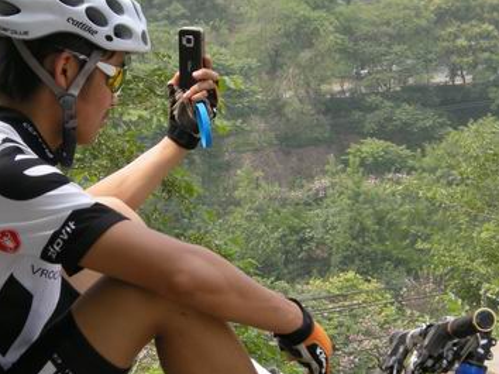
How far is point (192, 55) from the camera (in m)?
2.70
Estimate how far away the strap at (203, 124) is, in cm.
270.0
